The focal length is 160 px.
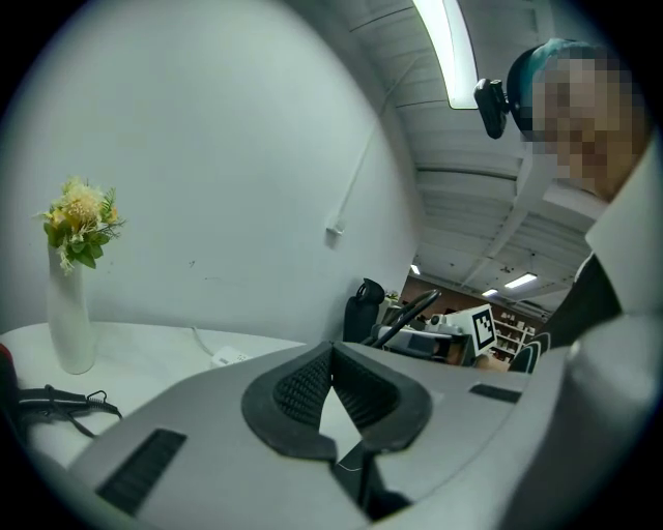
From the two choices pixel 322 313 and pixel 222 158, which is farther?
pixel 322 313

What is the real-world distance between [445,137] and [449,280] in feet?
17.35

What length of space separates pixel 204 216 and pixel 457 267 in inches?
213.21

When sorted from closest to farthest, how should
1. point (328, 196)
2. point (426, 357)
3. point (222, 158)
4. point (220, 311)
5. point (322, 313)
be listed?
1. point (426, 357)
2. point (222, 158)
3. point (220, 311)
4. point (328, 196)
5. point (322, 313)

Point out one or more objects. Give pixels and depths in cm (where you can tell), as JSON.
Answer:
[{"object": "vase", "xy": [70, 311]}, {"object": "power strip", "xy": [230, 357], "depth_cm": 36.7}]

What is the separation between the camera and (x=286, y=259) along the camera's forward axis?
2.179 feet

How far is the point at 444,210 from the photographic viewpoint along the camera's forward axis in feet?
6.93

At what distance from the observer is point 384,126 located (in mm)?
929

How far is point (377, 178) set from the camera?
40.11 inches

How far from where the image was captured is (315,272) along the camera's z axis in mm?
818

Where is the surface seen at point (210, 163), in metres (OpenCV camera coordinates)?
(-0.367, -0.313, 0.352)

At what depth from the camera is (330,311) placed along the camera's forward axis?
102.0 centimetres

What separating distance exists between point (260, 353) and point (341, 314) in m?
0.72

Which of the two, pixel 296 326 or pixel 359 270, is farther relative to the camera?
pixel 359 270

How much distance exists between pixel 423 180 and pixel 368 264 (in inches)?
54.11

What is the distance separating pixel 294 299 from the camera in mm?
761

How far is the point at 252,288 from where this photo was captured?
57.8 centimetres

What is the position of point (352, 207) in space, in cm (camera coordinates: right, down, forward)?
(12.5, -35.2, 90.2)
